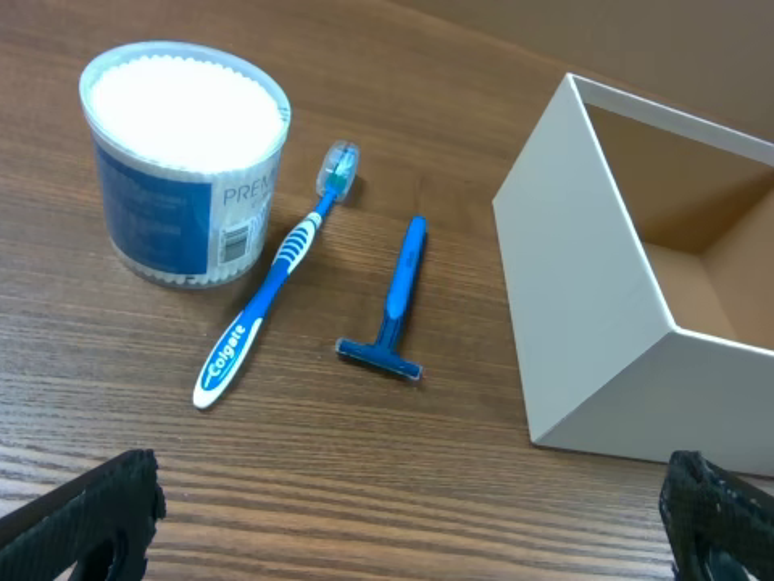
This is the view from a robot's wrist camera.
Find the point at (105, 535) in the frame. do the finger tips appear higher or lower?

Higher

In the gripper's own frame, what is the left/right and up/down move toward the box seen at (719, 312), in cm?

Right: 22.3 centimetres, down: 10.8 centimetres

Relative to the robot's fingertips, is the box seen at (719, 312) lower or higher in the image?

Higher

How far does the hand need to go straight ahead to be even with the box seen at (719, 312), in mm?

263 millimetres

